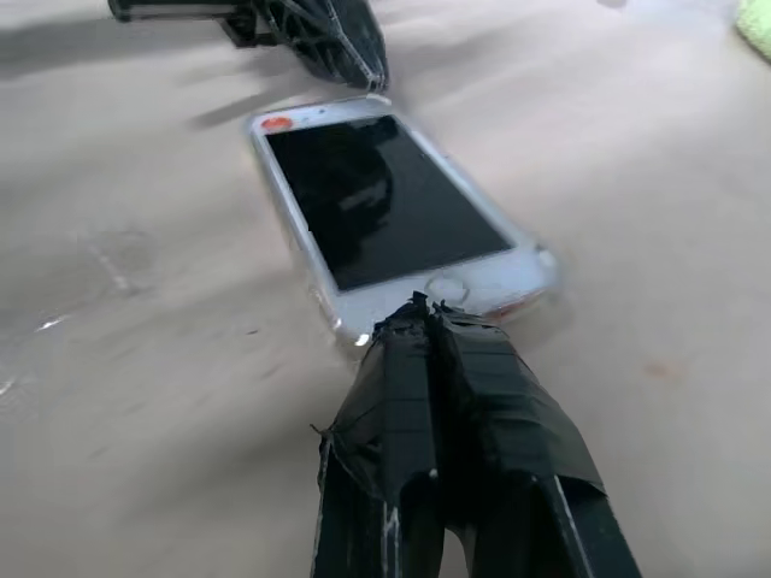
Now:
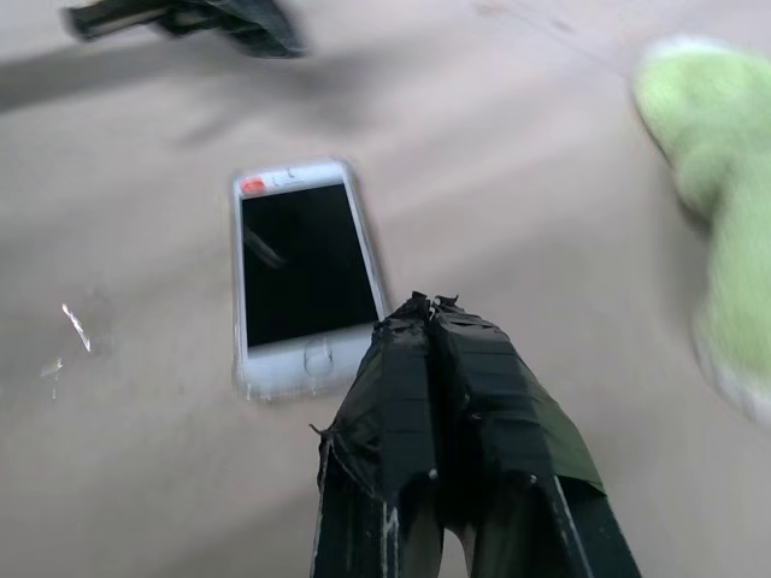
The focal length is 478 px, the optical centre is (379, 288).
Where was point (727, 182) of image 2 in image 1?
out of view
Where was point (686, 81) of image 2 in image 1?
out of view
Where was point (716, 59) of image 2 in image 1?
out of view
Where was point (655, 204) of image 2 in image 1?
out of view
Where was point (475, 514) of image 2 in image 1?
on the gripper
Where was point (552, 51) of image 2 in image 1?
out of view
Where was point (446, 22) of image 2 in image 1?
out of view
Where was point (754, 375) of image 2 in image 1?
out of view
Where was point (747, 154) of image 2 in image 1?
out of view
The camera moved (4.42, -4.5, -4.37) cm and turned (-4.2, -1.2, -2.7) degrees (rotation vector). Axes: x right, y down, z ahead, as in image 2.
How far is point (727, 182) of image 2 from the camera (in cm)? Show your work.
In image 1: out of view, so can't triangulate
Depth by eye: about 20.4 cm
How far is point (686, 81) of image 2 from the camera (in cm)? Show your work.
In image 1: out of view, so can't triangulate
Depth by eye: about 29.0 cm
